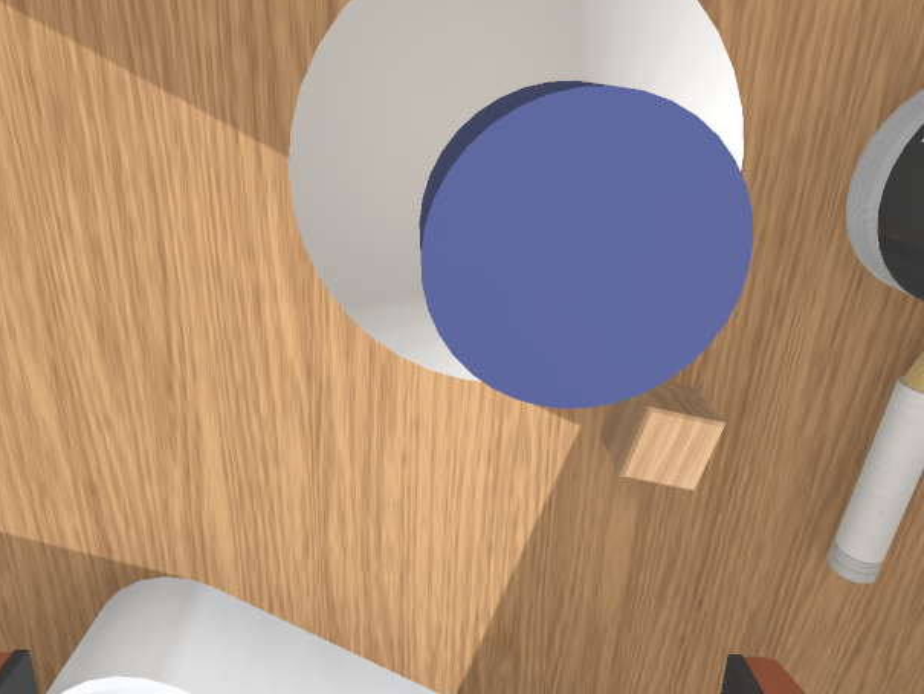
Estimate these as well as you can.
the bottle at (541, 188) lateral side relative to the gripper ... right
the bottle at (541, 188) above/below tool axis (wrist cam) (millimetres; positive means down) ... -79
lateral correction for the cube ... right
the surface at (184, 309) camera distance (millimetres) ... 208
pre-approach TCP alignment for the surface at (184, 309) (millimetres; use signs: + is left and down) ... (72, -26)
